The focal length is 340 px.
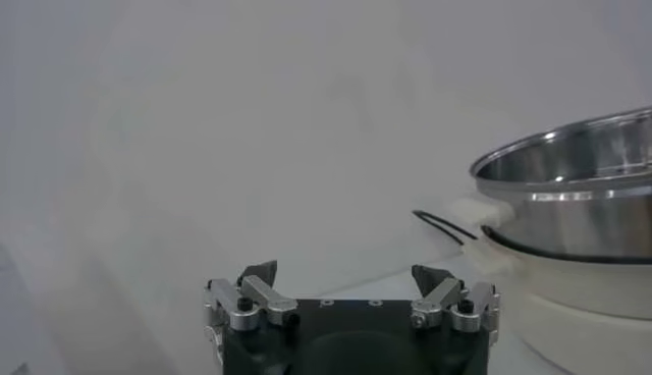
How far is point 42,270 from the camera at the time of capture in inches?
25.92

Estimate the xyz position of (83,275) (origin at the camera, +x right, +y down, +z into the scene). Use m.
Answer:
(-0.490, 0.173, 0.664)

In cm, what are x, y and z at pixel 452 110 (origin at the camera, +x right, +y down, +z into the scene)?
(23.6, -14.8, 63.1)

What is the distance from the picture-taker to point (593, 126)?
45.2 centimetres

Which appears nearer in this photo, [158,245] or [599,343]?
[599,343]

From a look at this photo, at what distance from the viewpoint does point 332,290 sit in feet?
2.25

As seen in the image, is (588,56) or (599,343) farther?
(588,56)

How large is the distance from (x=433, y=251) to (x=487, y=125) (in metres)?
0.27

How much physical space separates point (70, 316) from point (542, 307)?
0.83m

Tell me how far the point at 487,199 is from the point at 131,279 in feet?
2.19

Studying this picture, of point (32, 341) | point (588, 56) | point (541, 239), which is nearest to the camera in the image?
point (541, 239)

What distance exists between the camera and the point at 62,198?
2.084ft

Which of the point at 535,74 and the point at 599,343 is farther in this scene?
the point at 535,74

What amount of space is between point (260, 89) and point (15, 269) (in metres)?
0.53

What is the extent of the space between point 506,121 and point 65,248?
89.4 cm

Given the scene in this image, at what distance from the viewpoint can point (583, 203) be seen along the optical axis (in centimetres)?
27.6

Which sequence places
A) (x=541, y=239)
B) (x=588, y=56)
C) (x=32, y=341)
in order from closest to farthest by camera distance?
(x=541, y=239) → (x=32, y=341) → (x=588, y=56)

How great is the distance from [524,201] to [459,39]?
41.1 centimetres

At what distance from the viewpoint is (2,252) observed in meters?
0.59

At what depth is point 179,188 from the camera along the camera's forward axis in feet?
2.10

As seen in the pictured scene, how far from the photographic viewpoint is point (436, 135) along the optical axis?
63.9 centimetres

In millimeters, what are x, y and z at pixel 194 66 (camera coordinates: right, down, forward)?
(-242, -221, 603)

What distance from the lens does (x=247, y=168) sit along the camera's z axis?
2.091 ft
